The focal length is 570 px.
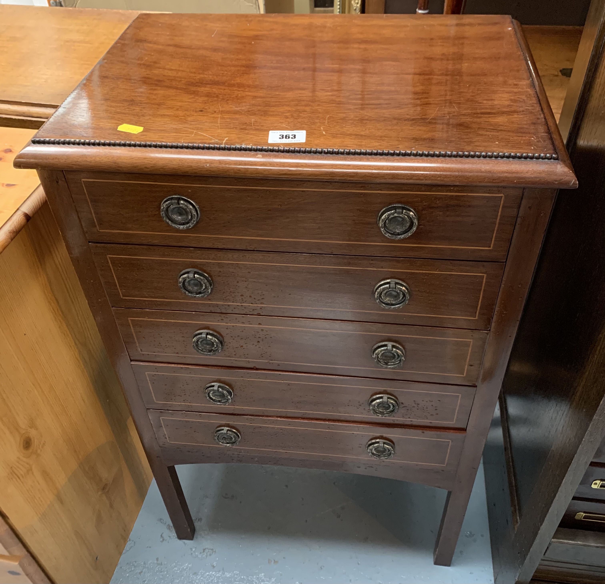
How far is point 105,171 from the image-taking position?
72cm

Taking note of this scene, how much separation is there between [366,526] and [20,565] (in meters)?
0.74

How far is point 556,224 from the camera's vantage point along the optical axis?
3.30ft

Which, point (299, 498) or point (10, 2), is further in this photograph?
point (10, 2)

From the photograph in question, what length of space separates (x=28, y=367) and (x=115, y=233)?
34cm

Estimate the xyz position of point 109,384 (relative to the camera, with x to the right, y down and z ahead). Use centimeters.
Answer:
(-42, 20, 124)

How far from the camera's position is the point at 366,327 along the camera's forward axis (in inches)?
33.3

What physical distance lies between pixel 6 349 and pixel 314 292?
503 mm

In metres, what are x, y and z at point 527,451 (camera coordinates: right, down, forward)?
(0.45, 0.32, 1.13)

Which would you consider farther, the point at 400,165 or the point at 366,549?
the point at 366,549

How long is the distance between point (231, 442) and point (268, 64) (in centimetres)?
67

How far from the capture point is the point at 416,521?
4.44 ft

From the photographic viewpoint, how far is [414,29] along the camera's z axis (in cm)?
94

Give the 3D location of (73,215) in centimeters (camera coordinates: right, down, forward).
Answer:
(-31, -10, 77)

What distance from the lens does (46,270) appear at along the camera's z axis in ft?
3.17

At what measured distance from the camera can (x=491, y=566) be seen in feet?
4.20

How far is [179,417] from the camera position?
3.46 ft

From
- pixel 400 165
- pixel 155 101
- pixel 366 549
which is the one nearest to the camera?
pixel 400 165

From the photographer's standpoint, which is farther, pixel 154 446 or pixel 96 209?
pixel 154 446

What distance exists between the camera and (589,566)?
1080 millimetres

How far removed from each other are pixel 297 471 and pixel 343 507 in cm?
15

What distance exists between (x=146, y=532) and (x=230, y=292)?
0.84 metres

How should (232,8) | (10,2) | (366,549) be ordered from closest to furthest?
1. (366,549)
2. (232,8)
3. (10,2)
